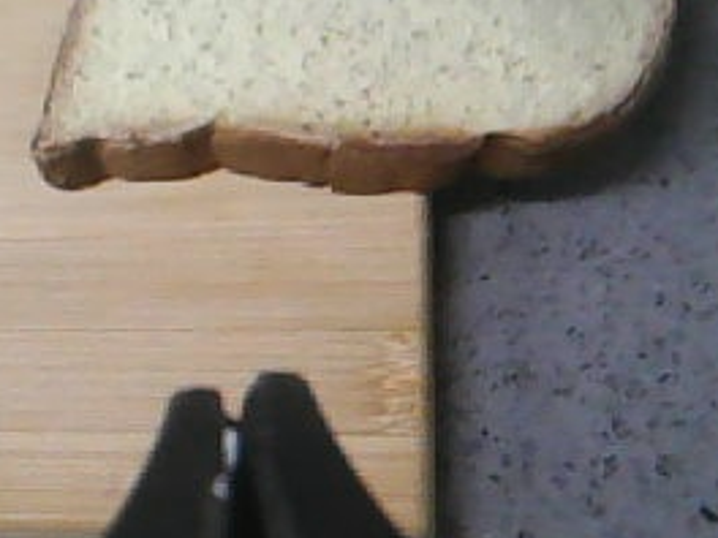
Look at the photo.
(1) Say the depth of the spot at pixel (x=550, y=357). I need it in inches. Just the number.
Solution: 11.5
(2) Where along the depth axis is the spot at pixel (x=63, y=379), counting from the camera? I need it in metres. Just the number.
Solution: 0.283
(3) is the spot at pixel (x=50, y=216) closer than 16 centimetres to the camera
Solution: no
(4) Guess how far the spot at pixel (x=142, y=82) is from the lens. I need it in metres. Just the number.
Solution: 0.296
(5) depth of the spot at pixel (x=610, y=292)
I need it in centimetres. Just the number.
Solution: 29.8
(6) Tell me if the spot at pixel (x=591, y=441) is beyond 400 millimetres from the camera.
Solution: no
